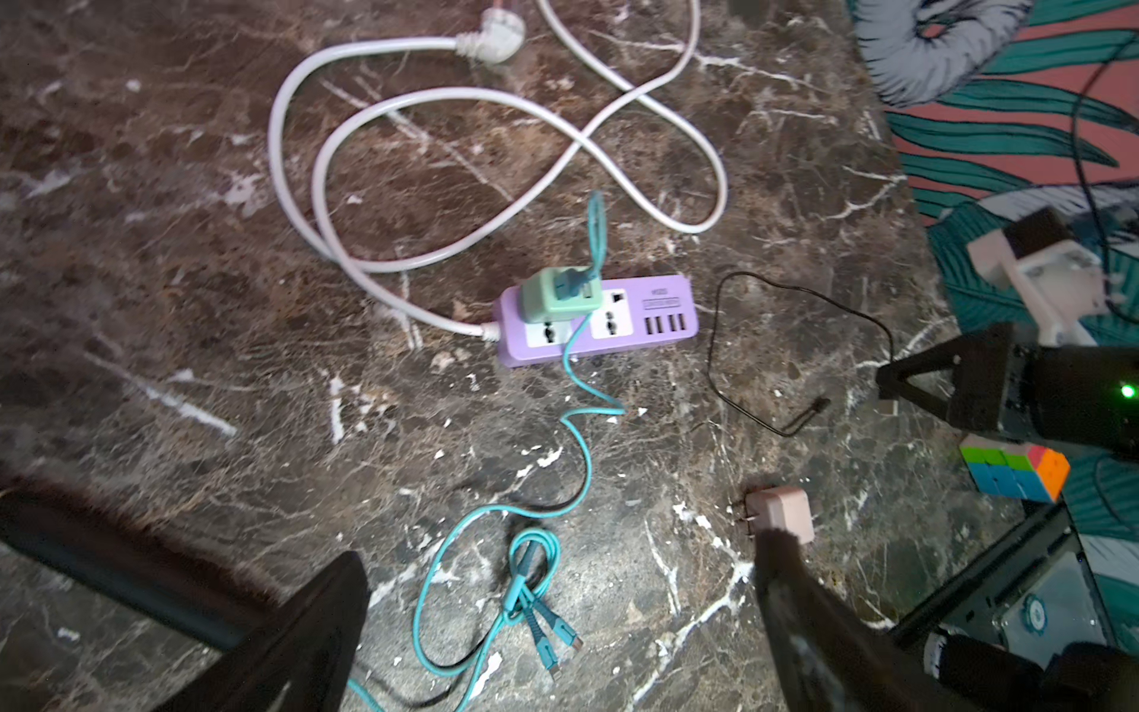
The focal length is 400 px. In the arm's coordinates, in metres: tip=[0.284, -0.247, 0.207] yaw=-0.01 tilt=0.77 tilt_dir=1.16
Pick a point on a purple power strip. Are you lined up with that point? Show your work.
Purple power strip: at (646, 315)
Going straight down, the gripper lands at: (460, 489)
Error right in the picture ≈ 0.131 m
Error up in the picture ≈ 0.118 m
Picture right, in the arm's axes = (cos(yaw), sin(yaw)) = (cos(-0.01), sin(-0.01)) = (1.000, -0.010)
Picture up, in the arm's axes = (-sin(yaw), cos(yaw)) = (0.010, 1.000)
Move = error right · picture right + error up · picture up = 0.131 · (1.000, -0.010) + 0.118 · (0.010, 1.000) = (0.132, 0.117) m
Target = tip + move = (0.284, -0.247) + (0.132, 0.117) = (0.416, -0.130) m
Distance to move = √(0.132² + 0.117²) = 0.176 m
Lined up (within 0.02 m)? 0.176 ≥ 0.02, so no
